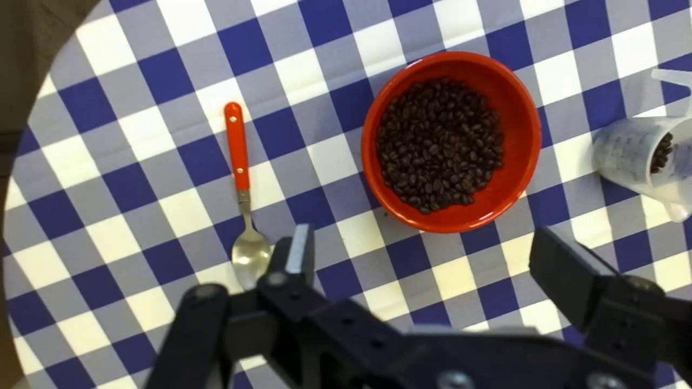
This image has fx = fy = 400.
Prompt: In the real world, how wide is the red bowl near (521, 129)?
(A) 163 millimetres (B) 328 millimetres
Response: A

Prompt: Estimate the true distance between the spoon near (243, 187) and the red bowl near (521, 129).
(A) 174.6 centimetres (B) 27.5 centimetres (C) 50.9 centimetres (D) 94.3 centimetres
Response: B

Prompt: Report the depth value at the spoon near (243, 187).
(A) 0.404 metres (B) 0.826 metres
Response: A

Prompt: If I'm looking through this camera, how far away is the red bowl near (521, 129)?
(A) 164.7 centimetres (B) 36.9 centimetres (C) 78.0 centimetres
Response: B

